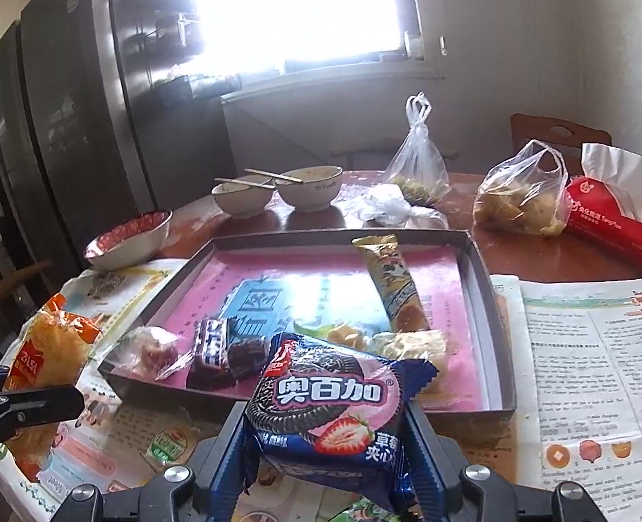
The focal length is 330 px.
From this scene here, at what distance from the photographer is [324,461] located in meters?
0.081

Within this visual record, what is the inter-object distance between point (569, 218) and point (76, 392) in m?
0.569

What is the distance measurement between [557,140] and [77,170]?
1.636 m

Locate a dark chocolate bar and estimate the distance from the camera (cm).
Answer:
(218, 354), 23.6 cm

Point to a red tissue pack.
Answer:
(620, 213)

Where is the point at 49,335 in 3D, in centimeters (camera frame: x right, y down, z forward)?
(-14.2, 3.0, 12.7)

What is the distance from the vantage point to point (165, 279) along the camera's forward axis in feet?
1.368

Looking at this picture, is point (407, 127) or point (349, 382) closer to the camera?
point (349, 382)

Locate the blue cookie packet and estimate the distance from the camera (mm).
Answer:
(332,404), 95 mm

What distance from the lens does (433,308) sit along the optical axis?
0.272 metres

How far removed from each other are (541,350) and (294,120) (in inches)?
52.40

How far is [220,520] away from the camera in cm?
6.3

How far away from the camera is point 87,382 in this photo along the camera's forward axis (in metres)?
0.260

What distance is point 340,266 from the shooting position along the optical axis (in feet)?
1.155

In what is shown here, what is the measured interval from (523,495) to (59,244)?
5.040 feet

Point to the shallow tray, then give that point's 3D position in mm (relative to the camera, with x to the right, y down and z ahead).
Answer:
[489, 290], at (134, 19, 242)

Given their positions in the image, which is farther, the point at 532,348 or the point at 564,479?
the point at 532,348

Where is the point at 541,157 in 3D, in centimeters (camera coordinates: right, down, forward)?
(31.3, -16.7, 39.2)

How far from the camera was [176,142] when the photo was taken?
104.7cm

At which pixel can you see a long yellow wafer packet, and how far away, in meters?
(392, 280), 0.254 meters

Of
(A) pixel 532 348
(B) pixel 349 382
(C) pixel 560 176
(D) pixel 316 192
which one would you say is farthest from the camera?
(D) pixel 316 192

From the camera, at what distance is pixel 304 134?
1.355 m
